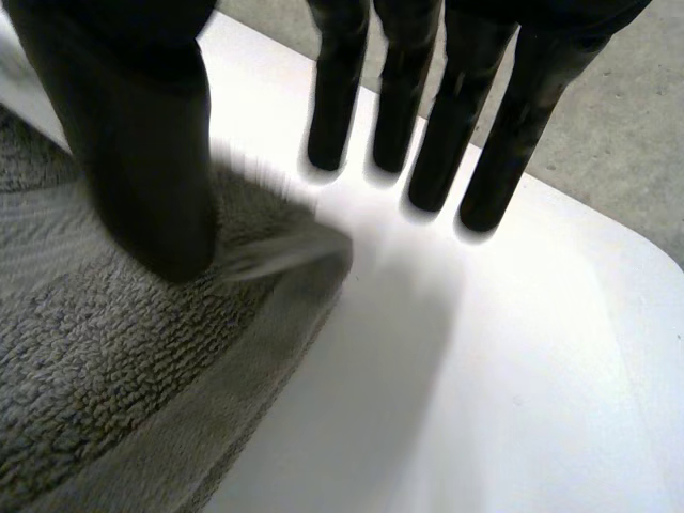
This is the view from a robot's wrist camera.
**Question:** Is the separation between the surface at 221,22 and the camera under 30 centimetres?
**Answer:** no

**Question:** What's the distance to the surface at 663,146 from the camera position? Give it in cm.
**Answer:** Its depth is about 43.6 centimetres.

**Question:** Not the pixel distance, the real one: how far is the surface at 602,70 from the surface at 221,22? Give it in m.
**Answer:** They're about 0.424 metres apart.

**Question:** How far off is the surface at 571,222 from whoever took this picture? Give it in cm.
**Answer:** Roughly 42.1 centimetres.

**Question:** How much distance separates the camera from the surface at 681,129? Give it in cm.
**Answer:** I'd say 42.4 centimetres.

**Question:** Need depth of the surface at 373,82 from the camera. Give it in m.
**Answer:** Looks like 0.503 metres.

